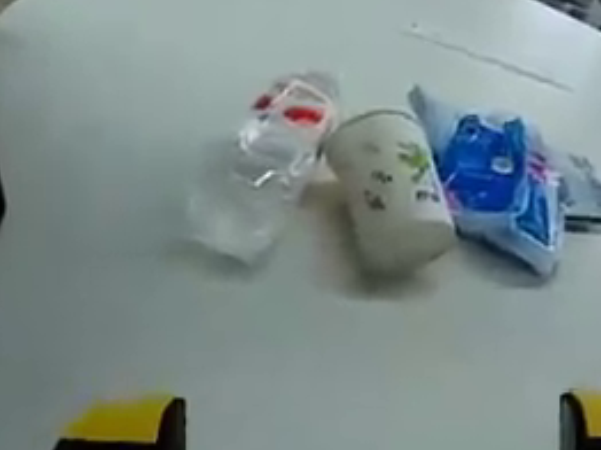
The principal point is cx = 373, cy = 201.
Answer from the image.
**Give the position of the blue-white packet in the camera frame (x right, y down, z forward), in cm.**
(9.8, -0.3, 35.9)

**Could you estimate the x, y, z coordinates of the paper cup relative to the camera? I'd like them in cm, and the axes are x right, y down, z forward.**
(1.0, -0.1, 26.9)

